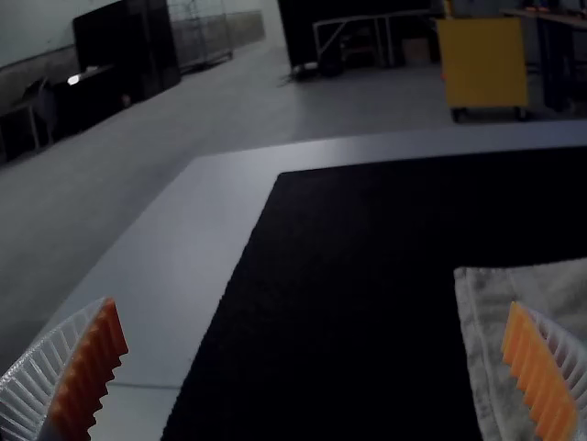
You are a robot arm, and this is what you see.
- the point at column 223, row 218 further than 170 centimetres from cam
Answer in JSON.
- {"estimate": false}
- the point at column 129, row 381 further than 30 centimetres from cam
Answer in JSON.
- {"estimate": true}
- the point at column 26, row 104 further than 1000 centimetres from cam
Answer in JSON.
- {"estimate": false}
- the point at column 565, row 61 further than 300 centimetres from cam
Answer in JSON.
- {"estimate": true}
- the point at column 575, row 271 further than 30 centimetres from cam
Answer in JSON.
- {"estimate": true}
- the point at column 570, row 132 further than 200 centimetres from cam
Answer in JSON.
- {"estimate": false}
